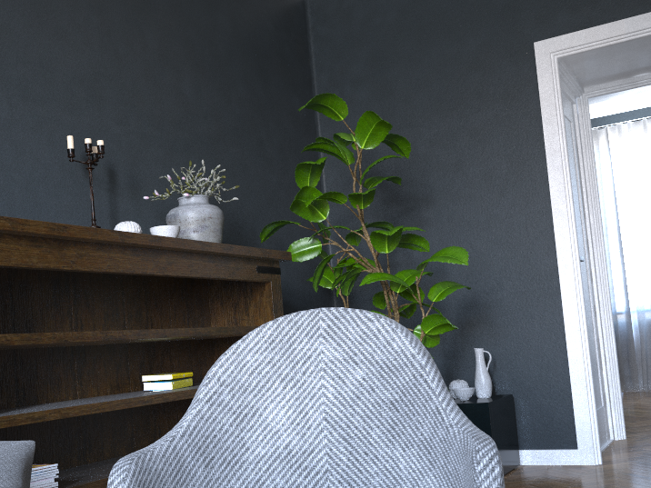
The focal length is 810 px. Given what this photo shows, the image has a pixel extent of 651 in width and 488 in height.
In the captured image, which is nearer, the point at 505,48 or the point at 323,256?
the point at 323,256

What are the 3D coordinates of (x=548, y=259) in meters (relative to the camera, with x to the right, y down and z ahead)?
(1.20, 0.09, 4.44)

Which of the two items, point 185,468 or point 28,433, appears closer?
point 185,468

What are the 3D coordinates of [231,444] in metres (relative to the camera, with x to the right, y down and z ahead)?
(-0.18, 0.38, 1.50)

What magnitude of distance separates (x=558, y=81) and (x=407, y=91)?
0.87 meters

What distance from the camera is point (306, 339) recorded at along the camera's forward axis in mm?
1582

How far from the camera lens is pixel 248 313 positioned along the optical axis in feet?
12.0

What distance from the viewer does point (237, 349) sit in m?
1.56

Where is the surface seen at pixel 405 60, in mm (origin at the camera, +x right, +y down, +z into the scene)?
(468, -1087, 4915)

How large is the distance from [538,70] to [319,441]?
3.46 meters

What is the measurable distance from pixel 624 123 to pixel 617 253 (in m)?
1.35

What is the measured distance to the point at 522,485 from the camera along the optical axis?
150 inches

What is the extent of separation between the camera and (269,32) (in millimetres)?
4755

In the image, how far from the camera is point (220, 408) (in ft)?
4.94

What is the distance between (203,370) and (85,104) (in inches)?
50.1

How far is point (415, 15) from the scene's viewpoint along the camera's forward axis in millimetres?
4906

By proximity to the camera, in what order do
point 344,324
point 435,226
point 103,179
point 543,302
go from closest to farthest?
point 344,324 → point 103,179 → point 543,302 → point 435,226

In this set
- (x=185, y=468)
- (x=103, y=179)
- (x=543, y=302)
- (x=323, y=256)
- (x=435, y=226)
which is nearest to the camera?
(x=185, y=468)

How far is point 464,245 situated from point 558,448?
1.22 metres

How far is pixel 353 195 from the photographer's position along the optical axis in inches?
146

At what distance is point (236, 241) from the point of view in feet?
13.5

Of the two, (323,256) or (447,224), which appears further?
(447,224)

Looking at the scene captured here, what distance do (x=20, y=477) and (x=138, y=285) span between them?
68.9 inches
